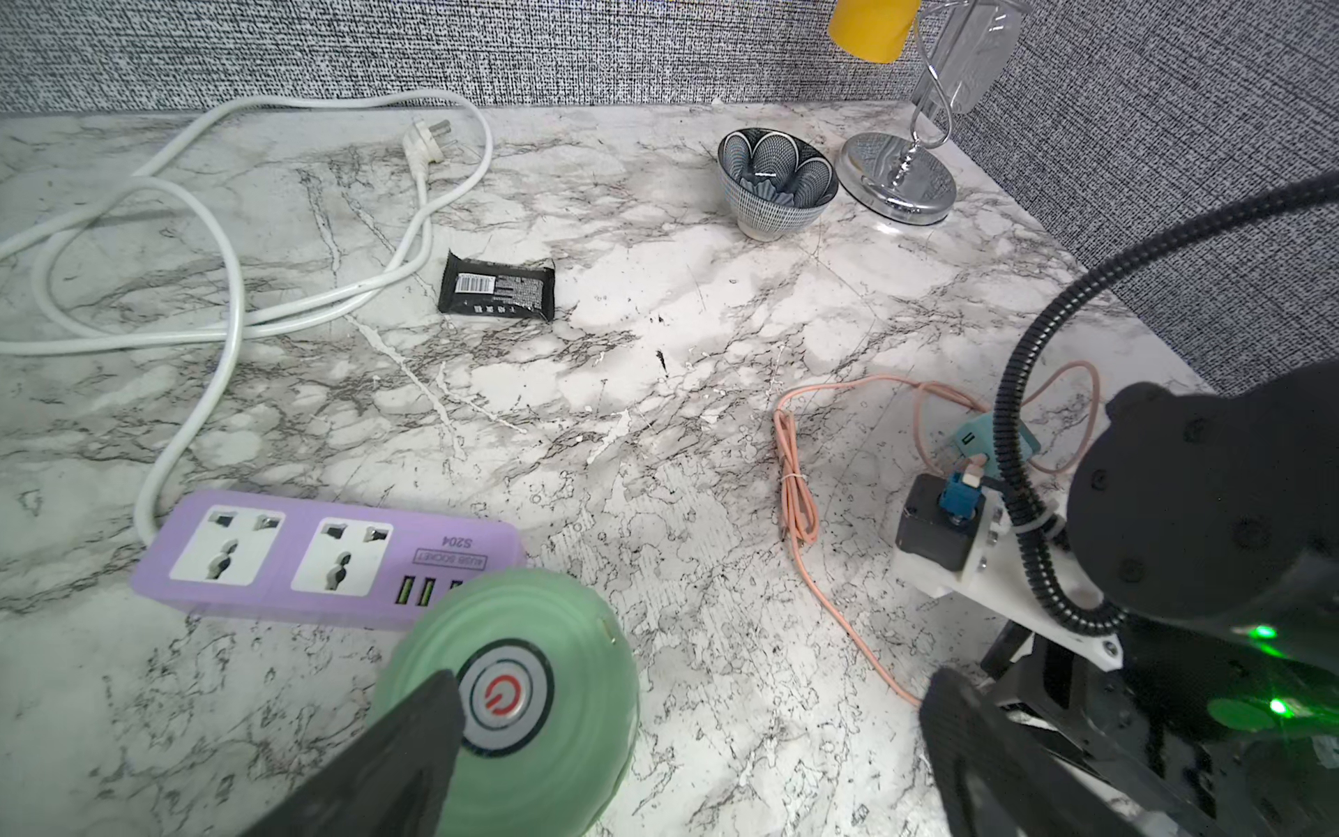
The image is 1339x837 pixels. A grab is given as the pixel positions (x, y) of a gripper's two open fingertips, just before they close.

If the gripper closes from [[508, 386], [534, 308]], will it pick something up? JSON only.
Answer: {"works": false, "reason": "finger_hits_object"}

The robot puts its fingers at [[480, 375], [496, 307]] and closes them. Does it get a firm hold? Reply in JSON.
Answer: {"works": false, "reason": "finger_hits_object"}

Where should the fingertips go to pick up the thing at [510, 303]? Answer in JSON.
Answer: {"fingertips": [[434, 301], [563, 298]]}

